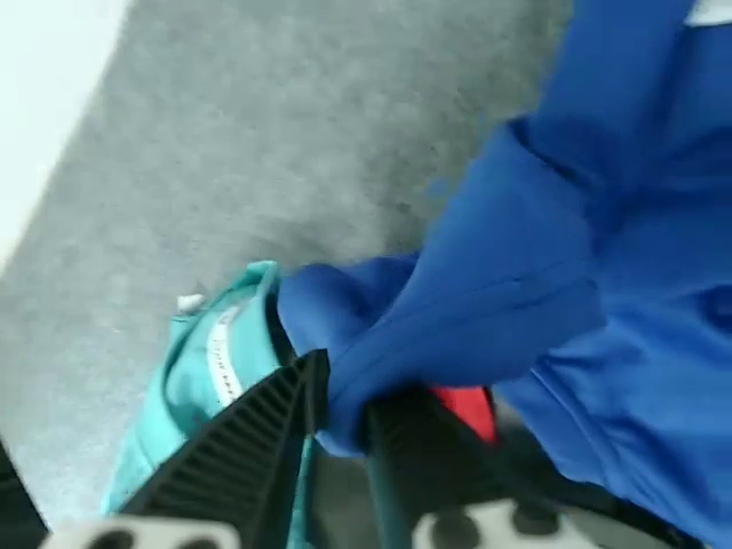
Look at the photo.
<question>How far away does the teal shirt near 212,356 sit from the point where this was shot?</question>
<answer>22.0 centimeters</answer>
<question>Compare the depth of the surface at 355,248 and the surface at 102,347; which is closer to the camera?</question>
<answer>the surface at 355,248</answer>
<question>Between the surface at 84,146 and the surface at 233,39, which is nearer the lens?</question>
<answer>the surface at 233,39</answer>
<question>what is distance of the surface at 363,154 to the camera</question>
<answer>26.9 centimeters</answer>
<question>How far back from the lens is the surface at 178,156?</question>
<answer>33.2 centimeters</answer>
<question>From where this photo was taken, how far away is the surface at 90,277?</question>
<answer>38.6 centimeters</answer>
